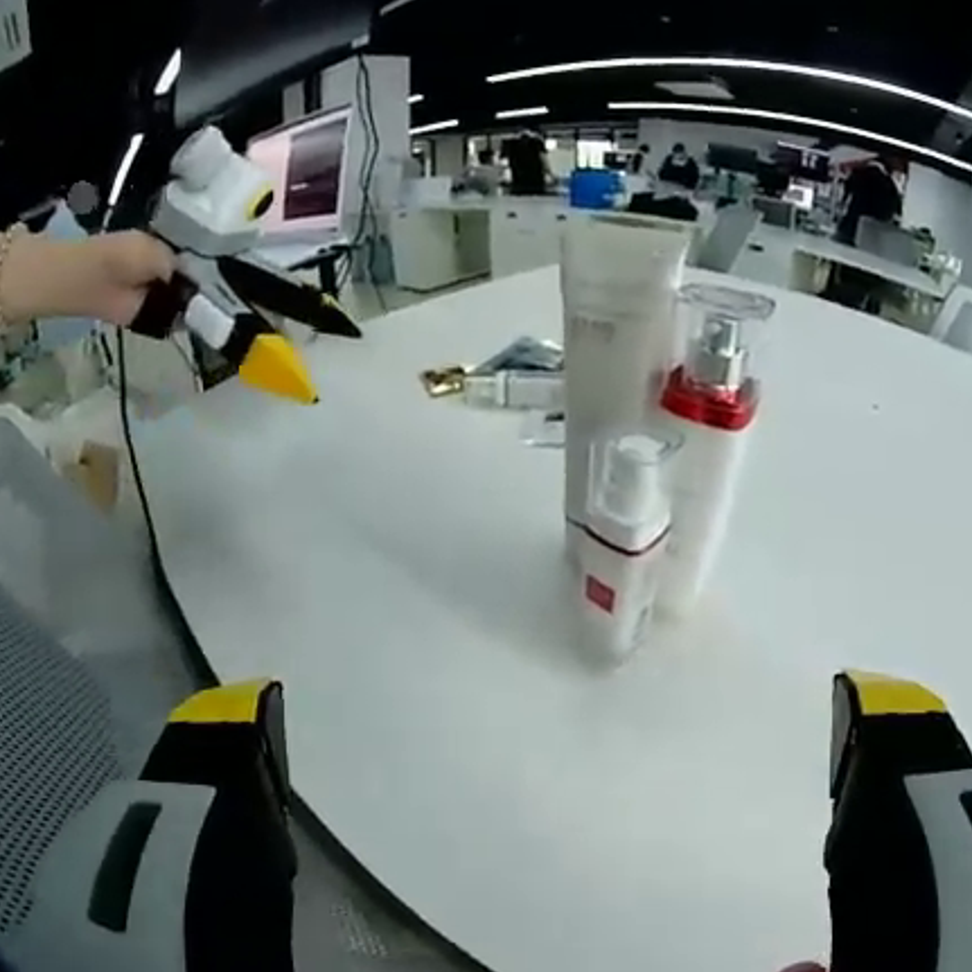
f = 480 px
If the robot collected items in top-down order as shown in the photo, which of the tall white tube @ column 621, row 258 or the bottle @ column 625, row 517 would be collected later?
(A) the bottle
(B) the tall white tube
A
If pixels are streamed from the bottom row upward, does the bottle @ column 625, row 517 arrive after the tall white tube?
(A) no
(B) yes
A
